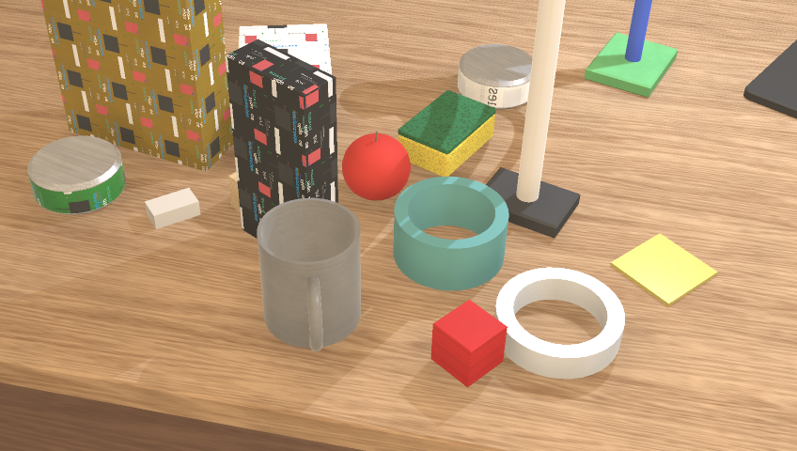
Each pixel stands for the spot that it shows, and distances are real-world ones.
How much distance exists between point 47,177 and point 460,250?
15.13 inches

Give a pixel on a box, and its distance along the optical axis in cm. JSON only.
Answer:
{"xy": [280, 130], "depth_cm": 83.0}

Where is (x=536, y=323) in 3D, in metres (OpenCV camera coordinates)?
(0.114, 0.082, 0.863)

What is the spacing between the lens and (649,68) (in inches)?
45.38

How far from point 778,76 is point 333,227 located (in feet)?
1.918

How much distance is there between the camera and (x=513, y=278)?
0.870m

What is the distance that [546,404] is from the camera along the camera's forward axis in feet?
2.613

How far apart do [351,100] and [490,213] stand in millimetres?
269

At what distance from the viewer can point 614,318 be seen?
2.743ft

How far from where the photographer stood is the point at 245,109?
2.784ft

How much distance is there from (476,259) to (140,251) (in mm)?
299

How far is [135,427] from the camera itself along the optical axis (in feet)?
5.585

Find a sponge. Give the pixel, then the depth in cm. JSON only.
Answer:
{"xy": [447, 132], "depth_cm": 101.3}

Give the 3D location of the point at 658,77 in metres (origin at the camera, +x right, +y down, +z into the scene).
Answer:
(0.285, -0.162, 1.141)

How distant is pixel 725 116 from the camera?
1.108 metres

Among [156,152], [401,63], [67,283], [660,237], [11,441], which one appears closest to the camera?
[67,283]

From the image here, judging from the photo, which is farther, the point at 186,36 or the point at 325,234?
the point at 186,36

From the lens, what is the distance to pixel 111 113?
1.018m

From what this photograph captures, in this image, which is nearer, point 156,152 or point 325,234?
point 325,234
